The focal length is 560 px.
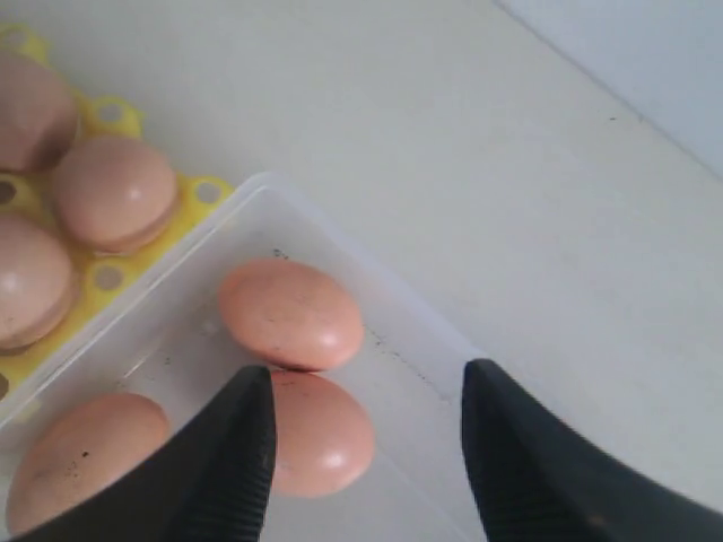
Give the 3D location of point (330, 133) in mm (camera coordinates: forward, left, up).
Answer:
(284, 15, 59)

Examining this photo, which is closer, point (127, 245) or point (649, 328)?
point (127, 245)

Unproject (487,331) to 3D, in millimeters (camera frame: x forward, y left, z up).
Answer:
(266, -61, -39)

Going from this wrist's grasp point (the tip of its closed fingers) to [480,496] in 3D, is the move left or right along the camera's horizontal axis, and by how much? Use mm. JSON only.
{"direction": "right", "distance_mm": 21}

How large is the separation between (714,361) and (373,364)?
0.567 ft

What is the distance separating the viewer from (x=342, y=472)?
0.632 ft

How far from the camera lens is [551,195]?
0.296m

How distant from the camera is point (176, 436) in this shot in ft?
0.289

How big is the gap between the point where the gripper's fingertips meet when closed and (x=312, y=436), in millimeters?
81

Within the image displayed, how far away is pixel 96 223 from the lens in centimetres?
18.8

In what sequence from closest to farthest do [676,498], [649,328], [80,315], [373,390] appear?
[676,498], [80,315], [373,390], [649,328]

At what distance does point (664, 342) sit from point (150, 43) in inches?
11.68

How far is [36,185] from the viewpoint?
0.203 metres

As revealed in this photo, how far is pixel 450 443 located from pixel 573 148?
17.1 cm

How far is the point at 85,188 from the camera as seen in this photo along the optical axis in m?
0.185

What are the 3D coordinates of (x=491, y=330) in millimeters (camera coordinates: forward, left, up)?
(267, -63, -39)

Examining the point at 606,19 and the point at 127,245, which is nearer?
the point at 127,245

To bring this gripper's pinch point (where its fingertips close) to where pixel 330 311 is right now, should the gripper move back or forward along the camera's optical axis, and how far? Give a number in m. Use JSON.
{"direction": "forward", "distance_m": 0.093}

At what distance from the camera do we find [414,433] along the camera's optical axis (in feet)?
0.799

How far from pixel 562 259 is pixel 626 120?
0.317ft

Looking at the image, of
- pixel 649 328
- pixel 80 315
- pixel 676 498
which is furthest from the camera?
pixel 649 328

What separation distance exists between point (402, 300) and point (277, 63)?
0.139 metres

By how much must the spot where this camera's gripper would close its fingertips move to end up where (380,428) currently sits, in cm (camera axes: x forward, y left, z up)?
(12.2, -0.7, -4.4)

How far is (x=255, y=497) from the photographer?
102 millimetres

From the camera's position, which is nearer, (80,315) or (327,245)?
(80,315)

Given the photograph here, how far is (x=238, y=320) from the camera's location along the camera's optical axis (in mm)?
212

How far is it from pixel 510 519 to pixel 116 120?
20.3cm
